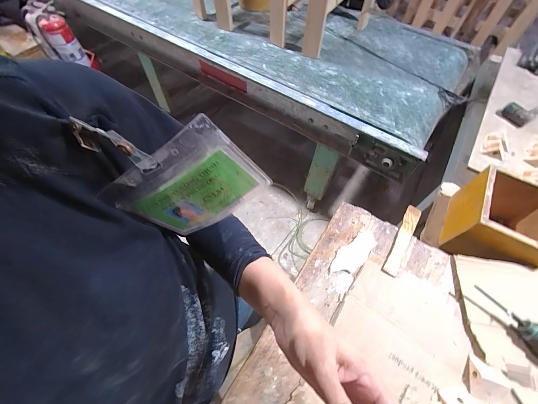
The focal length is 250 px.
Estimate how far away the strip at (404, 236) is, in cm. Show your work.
Opposite edges: (416, 208), (388, 274)
Real size ≈ 18.6 cm
Size in the image = sqrt((416 - 388)^2 + (274 - 208)^2) = 72 px
Distance = focal length * real size / size in the image = 250 * 18.6 / 72 = 64.6 cm
